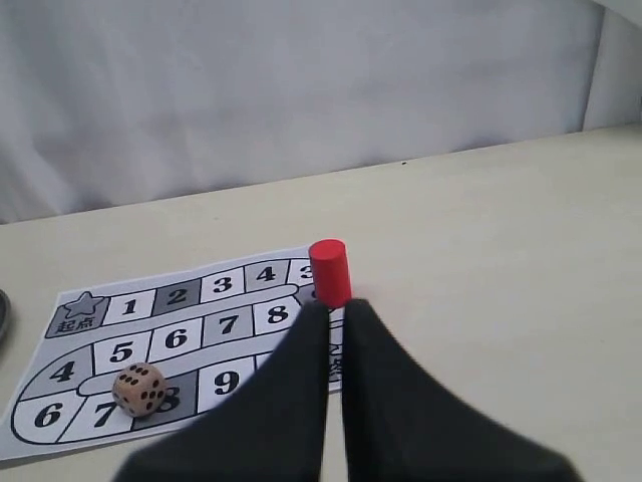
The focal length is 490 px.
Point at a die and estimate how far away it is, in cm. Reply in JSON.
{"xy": [138, 388], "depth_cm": 36.2}
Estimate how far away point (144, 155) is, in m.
0.698
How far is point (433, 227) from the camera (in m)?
0.552
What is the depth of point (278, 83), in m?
0.660
